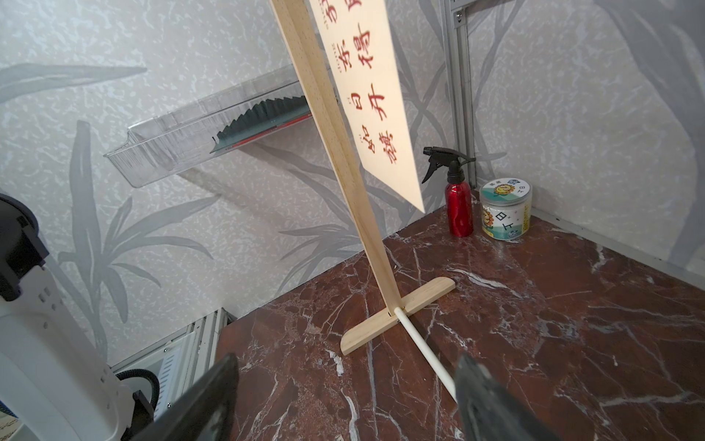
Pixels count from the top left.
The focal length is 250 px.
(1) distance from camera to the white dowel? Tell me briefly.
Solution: It's roughly 35.8 centimeters from the lens.
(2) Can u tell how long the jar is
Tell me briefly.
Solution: around 11.3 centimeters
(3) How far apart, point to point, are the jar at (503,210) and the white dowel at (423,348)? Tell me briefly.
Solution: It's about 27.7 centimeters.
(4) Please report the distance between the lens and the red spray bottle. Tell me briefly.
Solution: Approximately 49.3 centimeters.
